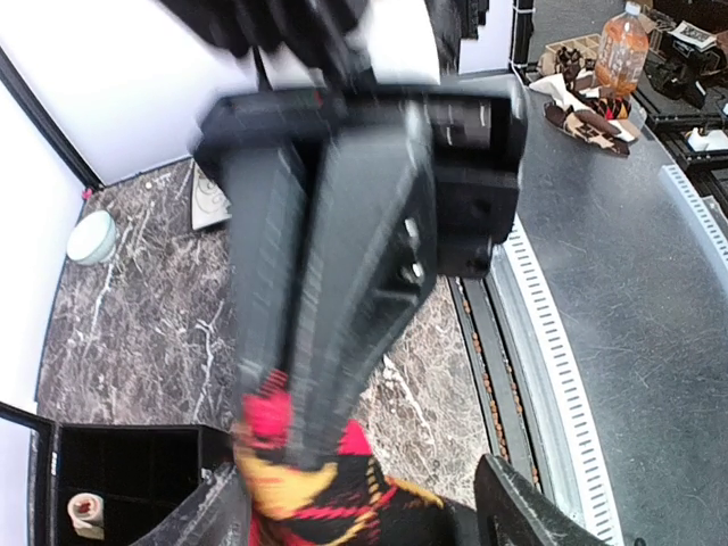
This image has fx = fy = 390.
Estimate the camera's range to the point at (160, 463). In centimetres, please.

39.0cm

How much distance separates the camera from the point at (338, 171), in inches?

3.3in

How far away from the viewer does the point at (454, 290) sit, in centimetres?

48.8cm

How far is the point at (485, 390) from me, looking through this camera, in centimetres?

41.7cm

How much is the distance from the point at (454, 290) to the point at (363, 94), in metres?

0.416m

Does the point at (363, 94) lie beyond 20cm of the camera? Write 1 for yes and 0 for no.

0

